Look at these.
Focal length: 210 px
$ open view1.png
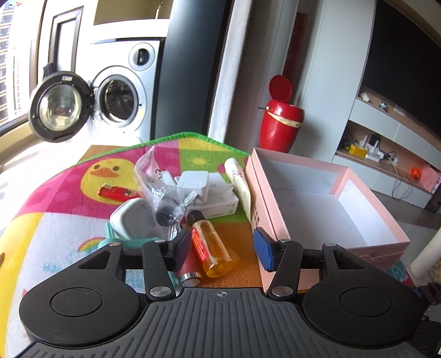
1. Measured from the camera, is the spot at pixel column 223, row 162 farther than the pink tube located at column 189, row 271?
Yes
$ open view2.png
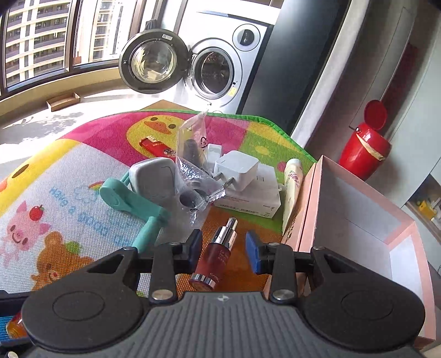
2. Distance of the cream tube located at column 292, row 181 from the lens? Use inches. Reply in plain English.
Maybe 9.1 in.
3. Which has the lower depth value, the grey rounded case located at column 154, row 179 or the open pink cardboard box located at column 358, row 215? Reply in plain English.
The grey rounded case is closer.
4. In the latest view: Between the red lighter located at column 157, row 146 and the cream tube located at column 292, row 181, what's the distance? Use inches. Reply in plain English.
They're about 6.7 in apart.
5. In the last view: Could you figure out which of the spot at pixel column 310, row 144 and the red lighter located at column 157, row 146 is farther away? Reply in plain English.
The more distant is the spot at pixel column 310, row 144.
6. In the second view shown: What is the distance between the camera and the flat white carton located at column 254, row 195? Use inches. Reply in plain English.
Roughly 8.4 in from the viewpoint.
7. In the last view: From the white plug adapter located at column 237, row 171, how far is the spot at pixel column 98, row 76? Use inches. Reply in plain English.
Straight line: 79.2 in.
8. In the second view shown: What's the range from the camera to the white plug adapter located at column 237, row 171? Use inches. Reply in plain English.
Maybe 7.4 in.
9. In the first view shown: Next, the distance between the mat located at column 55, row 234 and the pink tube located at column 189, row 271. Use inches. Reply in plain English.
They're about 6.4 in apart.
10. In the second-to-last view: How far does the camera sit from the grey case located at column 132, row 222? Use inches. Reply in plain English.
Close to 7.4 in.
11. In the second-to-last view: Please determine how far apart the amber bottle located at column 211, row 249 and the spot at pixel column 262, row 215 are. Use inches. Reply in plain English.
Close to 2.8 in.
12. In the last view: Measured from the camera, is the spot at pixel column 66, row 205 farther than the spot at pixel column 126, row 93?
No
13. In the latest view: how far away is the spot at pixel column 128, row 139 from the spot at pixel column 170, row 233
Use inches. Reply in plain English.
It comes to 6.0 in.
